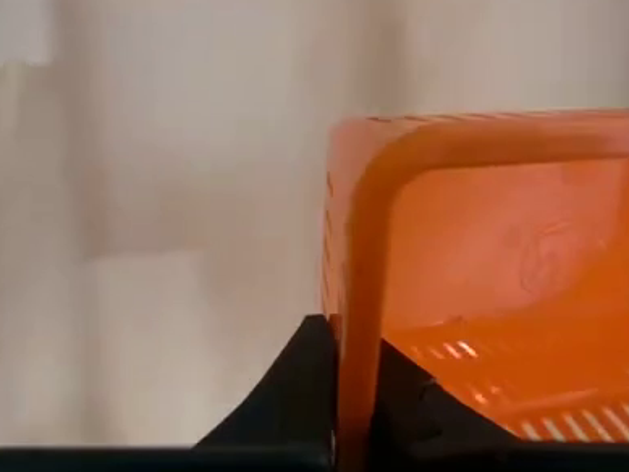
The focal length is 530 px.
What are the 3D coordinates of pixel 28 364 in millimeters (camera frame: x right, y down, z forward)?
(-119, 53, 210)

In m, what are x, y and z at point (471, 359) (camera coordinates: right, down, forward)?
(0.051, 0.041, 0.176)

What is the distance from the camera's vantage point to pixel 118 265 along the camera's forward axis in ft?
0.698

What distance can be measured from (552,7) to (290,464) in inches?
9.91

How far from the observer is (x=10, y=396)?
210 millimetres

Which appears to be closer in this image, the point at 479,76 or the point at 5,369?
the point at 5,369

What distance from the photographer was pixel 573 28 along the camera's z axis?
9.31 inches

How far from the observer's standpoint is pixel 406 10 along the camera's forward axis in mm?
223

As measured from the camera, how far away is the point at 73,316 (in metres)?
0.211

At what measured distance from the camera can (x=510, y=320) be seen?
17.8cm

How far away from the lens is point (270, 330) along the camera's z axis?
227mm

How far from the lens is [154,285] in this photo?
0.708 ft

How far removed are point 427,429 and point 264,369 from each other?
17.2 centimetres

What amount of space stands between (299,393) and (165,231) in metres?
0.157

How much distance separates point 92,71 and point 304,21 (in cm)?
8.7

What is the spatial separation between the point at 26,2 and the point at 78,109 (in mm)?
44

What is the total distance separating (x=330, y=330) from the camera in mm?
99

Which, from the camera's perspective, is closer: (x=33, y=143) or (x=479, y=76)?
(x=33, y=143)

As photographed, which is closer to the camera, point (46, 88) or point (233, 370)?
point (46, 88)

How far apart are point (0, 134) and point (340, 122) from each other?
0.445 ft

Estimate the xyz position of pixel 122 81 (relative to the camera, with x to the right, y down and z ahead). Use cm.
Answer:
(-7.7, -6.1, 20.6)
